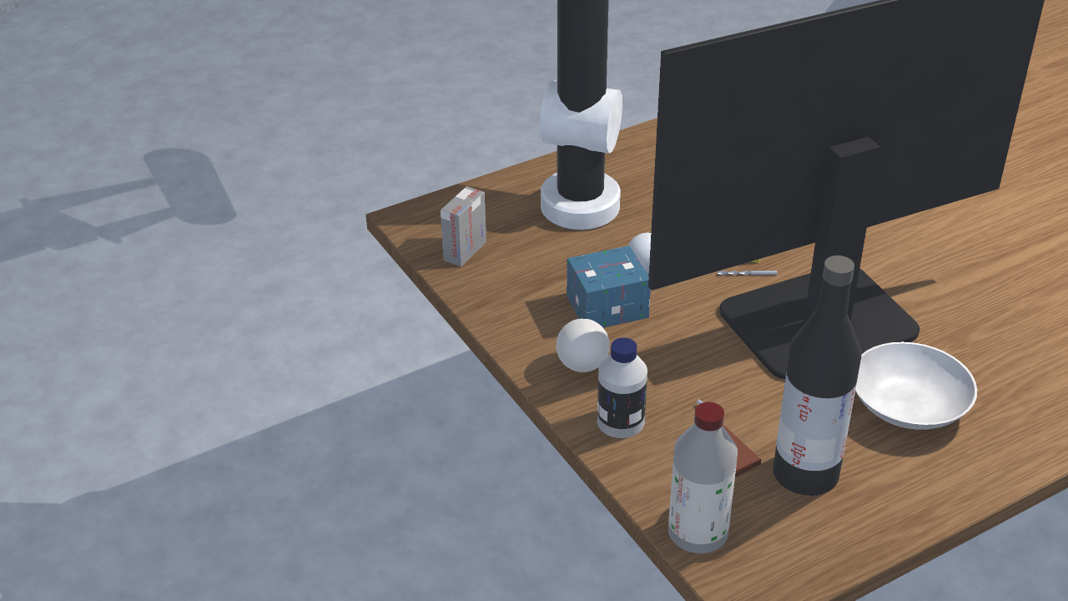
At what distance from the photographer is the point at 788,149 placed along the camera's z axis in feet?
5.30

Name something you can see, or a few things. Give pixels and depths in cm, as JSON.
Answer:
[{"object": "bottle", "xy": [819, 389], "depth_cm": 148.6}, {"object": "monitor", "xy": [829, 148], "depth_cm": 163.8}]

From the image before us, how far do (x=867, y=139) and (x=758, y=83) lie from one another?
192 millimetres

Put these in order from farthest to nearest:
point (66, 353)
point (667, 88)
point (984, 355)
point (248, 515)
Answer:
point (66, 353)
point (248, 515)
point (984, 355)
point (667, 88)

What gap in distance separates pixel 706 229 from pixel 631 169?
49.2cm

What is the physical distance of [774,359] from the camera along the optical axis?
1755 millimetres

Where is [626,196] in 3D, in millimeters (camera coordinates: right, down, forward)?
(136, -153, 2055)

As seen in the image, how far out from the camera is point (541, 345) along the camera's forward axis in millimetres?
1794

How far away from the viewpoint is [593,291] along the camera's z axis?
177.7 cm

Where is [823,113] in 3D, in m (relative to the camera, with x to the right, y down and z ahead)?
(0.333, -0.214, 1.606)

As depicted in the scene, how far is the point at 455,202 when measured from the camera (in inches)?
74.60

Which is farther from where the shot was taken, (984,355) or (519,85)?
(519,85)

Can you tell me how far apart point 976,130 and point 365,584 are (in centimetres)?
126.7

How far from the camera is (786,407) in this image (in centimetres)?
153.7

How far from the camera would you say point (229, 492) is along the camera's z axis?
2.55 metres

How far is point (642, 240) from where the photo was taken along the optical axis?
1.88 m

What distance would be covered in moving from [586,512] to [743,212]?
1000 millimetres

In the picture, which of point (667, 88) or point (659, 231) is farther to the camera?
point (659, 231)
